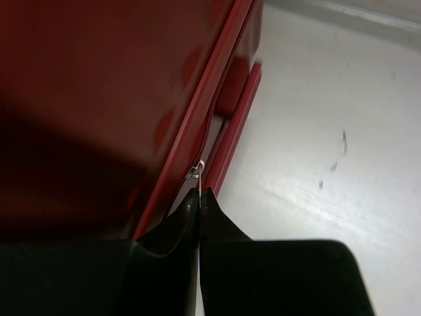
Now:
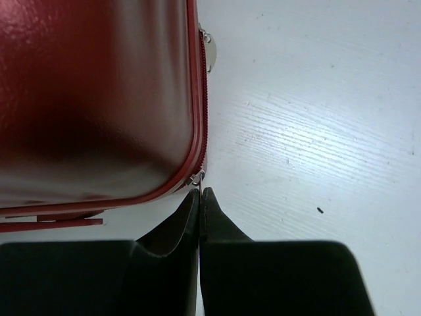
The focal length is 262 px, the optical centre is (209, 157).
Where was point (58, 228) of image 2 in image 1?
out of view
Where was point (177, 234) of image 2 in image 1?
on the gripper
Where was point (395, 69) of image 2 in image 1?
out of view
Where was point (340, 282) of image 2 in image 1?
on the gripper
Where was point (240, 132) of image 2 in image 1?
out of view
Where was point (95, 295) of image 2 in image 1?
on the gripper
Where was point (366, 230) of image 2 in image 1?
out of view
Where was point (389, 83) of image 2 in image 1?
out of view
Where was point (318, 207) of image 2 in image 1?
out of view
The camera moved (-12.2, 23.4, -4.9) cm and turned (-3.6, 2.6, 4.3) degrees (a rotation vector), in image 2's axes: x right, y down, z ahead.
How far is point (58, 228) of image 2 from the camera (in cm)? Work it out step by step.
Same point in image 1: out of view, so can't triangulate
Estimated depth ≈ 28.5 cm
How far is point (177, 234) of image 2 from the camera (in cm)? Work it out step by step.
Same point in image 1: it moves with the camera, so can't triangulate
Estimated depth ≈ 8.3 cm
